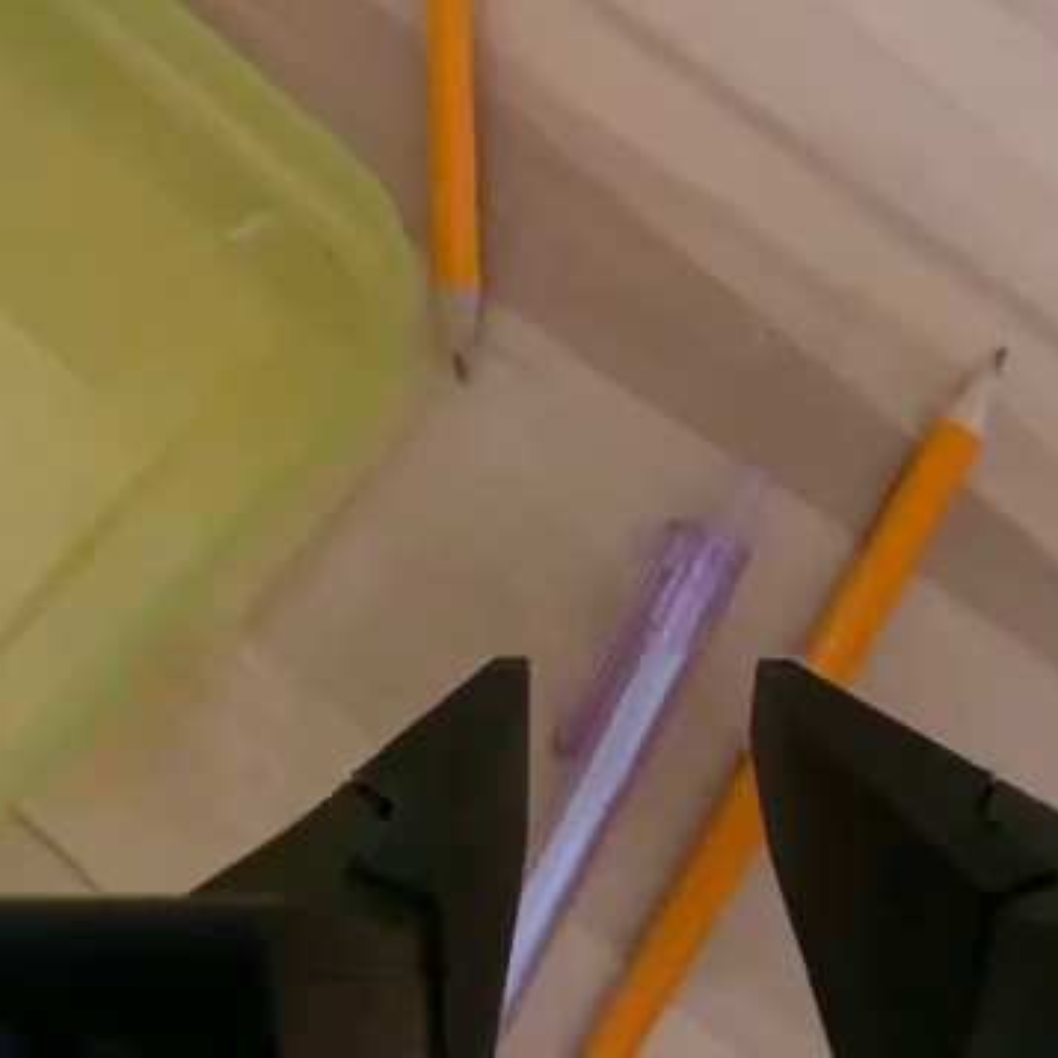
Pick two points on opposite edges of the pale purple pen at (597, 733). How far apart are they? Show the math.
Real size ≈ 1.6 cm
Opposite edges: (567, 717), (643, 757)
Size in the image = √((643 - 567)² + (757 - 717)²) = 86 px
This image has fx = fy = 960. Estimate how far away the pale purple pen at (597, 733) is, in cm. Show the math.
Distance = focal length × real size / size in the image = 960 × 1.6 / 86 = 17.9 cm
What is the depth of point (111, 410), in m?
0.172
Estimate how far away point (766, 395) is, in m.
0.176
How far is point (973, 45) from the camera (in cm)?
17.7
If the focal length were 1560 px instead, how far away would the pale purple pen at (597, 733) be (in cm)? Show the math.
Distance = focal length × real size / size in the image = 1560 × 1.6 / 86 = 29.0 cm
